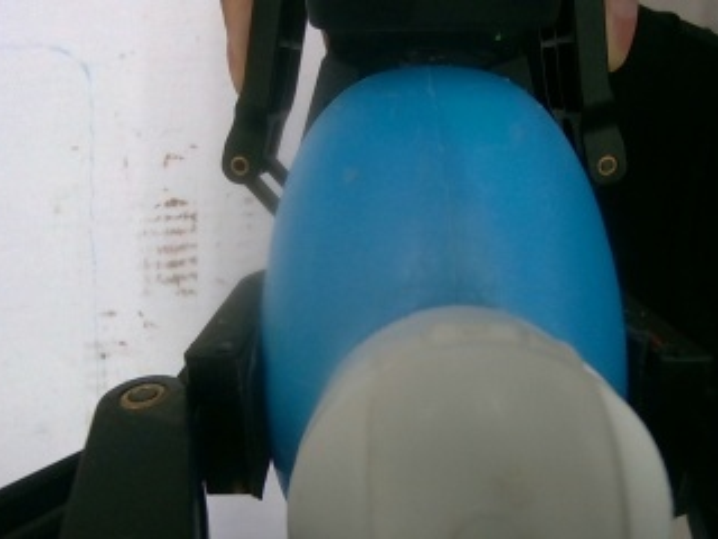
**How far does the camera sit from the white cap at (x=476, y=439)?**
About 47 millimeters.

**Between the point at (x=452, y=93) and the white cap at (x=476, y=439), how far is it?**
About 48 millimeters.

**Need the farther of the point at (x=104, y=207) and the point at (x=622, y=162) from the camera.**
The point at (x=104, y=207).

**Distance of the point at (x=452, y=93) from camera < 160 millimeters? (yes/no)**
Yes.

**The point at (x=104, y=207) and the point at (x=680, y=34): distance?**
About 540 millimeters.

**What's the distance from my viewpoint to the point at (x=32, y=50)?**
About 368 millimeters.

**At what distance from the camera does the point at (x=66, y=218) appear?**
About 367 millimeters.

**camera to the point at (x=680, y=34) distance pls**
About 458 millimeters.

